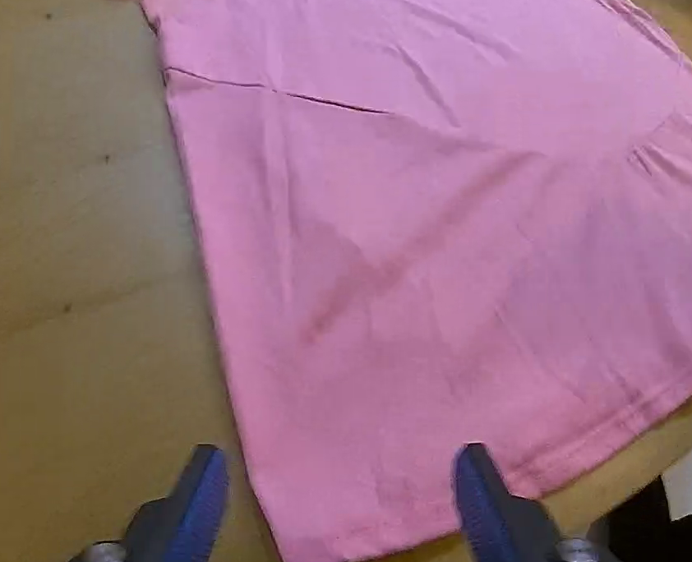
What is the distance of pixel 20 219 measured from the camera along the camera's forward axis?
7.57 inches

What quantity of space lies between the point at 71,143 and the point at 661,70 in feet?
1.419

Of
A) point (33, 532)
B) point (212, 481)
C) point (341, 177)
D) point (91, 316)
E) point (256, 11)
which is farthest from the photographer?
point (256, 11)

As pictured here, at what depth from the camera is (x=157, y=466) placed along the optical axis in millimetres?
153

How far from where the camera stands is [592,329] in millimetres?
200

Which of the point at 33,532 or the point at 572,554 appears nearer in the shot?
the point at 572,554

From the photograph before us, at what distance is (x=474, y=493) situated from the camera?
0.308 ft

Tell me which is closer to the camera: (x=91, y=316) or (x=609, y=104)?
(x=91, y=316)

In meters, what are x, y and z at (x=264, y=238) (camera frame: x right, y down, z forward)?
(-0.032, -0.017, 0.197)

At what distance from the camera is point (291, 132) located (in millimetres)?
228

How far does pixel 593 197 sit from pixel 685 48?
35.5 centimetres

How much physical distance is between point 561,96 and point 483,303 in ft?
0.564

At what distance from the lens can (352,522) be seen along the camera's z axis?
14.5cm

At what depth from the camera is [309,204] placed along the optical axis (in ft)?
0.682

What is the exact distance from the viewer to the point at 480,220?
0.725ft

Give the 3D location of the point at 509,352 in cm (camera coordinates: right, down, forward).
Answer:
(6.4, 2.7, 18.8)

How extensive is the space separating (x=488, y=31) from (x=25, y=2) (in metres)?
0.348

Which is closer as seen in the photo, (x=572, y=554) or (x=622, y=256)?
(x=572, y=554)

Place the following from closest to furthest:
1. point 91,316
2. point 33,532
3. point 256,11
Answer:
point 33,532 < point 91,316 < point 256,11

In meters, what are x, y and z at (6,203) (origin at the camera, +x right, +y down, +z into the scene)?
(-0.158, -0.039, 0.196)

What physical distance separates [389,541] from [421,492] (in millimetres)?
20

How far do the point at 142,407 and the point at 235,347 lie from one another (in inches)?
1.56

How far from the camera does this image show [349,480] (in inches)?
6.01
